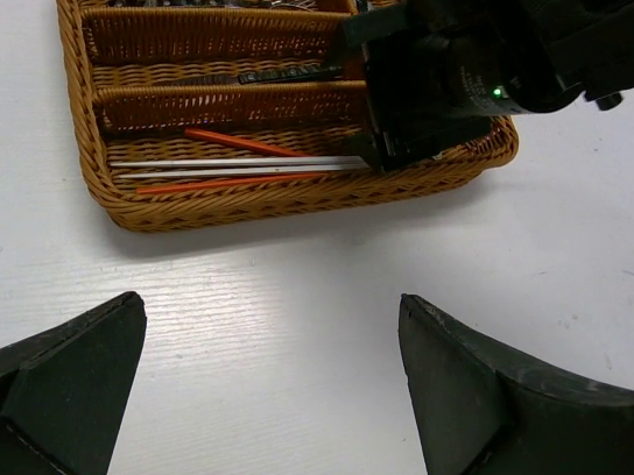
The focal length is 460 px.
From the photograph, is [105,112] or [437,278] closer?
[105,112]

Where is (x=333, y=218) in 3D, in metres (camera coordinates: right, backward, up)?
(0.015, -0.432, 0.018)

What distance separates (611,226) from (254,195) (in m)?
0.428

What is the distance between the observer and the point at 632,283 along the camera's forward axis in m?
0.515

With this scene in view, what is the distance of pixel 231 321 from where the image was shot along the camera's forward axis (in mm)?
365

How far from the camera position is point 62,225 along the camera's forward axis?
35.3 centimetres

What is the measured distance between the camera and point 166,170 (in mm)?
392

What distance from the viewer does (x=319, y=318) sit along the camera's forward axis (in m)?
0.389

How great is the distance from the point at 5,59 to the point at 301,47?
0.279m

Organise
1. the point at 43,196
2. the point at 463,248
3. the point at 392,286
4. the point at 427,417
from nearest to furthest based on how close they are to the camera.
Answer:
the point at 427,417
the point at 43,196
the point at 392,286
the point at 463,248

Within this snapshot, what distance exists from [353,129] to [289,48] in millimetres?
107

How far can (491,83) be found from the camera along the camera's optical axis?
24.5 cm

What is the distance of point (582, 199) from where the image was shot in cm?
54.3

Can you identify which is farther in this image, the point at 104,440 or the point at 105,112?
the point at 105,112

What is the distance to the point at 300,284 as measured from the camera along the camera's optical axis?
396mm

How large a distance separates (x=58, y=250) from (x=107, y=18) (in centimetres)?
20.2

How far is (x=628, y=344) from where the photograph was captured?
0.480m

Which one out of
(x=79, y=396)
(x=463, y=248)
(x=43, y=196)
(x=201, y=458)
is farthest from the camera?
(x=463, y=248)

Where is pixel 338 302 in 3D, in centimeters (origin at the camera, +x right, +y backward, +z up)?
(1.8, -40.1, -5.7)

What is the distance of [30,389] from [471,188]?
1.571ft

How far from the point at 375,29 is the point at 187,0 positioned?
246mm

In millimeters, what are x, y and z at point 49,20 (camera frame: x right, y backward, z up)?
(-255, -423, 208)

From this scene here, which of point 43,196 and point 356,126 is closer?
point 43,196
